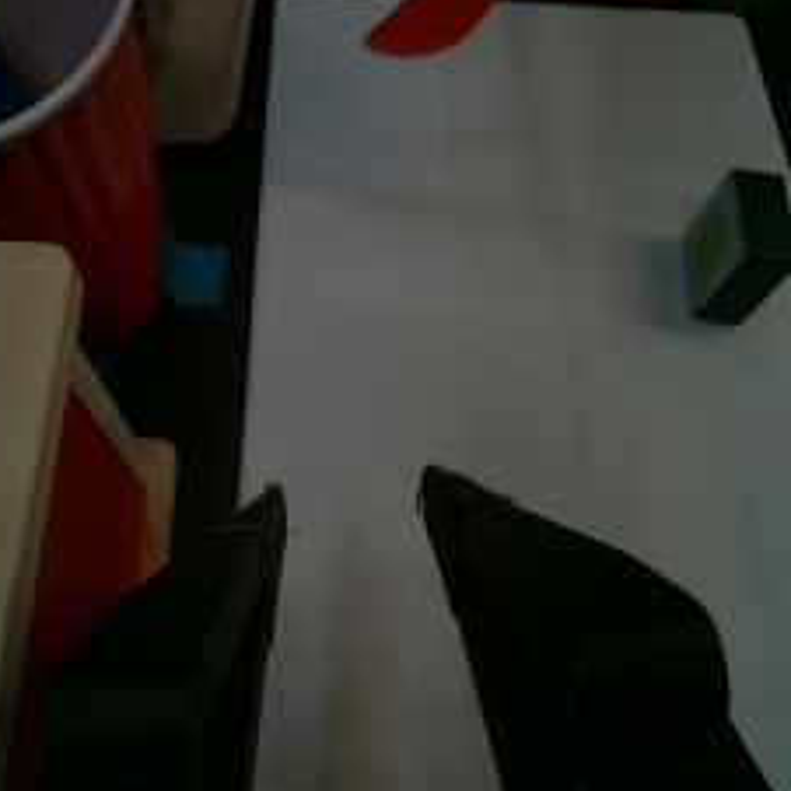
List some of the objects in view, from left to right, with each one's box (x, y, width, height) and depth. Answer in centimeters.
blue tape: [161, 228, 67, 80], 23.6 cm
dark green box: [686, 168, 105, 158], 20.5 cm

